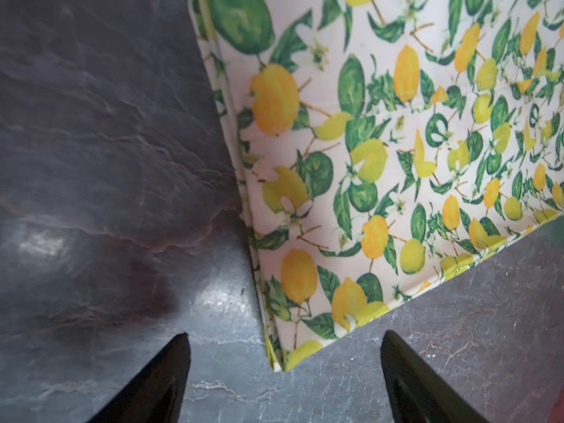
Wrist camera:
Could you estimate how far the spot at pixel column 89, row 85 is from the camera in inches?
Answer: 3.2 in
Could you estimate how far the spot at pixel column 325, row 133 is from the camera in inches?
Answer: 4.2 in
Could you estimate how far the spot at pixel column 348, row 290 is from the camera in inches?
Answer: 5.0 in
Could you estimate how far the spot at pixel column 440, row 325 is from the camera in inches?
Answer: 8.6 in
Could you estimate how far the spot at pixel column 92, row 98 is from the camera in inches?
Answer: 3.3 in
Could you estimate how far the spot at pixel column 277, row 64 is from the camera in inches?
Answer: 3.5 in
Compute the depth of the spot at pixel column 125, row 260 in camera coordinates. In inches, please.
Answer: 3.8 in
